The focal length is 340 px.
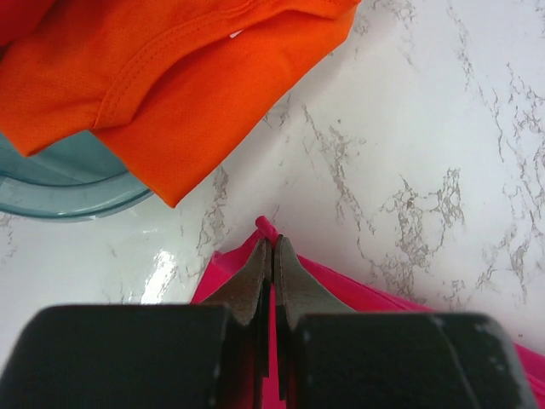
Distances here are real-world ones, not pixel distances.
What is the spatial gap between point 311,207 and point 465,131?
159 millimetres

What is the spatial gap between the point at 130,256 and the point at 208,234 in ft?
0.185

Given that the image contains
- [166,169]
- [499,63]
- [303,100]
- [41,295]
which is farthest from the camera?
[499,63]

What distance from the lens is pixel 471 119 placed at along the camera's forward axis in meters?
0.297

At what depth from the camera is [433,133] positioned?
0.289 metres

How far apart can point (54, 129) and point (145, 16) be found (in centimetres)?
6.6

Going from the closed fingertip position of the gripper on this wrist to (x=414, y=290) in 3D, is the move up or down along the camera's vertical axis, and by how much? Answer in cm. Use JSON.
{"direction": "down", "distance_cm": 4.9}

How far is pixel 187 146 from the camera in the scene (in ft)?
0.527

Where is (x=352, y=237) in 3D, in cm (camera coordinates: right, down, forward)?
(5.9, 2.5, 26.5)

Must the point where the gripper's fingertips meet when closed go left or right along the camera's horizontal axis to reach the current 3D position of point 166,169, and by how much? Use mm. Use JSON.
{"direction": "left", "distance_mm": 50}

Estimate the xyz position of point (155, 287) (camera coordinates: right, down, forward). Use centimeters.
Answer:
(-8.7, 5.8, 23.7)

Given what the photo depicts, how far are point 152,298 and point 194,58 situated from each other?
6.42 inches

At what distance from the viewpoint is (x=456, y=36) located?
0.307 metres

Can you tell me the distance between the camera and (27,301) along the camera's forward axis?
0.223 metres

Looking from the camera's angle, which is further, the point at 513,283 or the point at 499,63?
the point at 499,63

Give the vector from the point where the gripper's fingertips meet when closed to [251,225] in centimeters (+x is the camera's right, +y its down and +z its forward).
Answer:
(-1.8, -0.4, 10.4)

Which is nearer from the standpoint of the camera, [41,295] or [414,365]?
[414,365]

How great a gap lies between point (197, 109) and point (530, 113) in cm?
31.3

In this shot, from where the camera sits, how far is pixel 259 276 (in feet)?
0.327

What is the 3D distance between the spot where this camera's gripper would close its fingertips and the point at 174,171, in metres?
0.059

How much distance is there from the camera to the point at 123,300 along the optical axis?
23.3 centimetres

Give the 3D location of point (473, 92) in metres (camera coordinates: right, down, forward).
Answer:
(0.179, -0.104, 0.302)

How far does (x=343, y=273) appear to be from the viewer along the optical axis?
26.0 cm

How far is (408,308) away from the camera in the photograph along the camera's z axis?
24.6 cm

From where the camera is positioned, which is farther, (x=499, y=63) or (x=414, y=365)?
(x=499, y=63)

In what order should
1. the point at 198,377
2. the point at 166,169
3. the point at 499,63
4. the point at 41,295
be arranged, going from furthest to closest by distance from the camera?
the point at 499,63
the point at 41,295
the point at 166,169
the point at 198,377

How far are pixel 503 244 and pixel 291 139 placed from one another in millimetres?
204
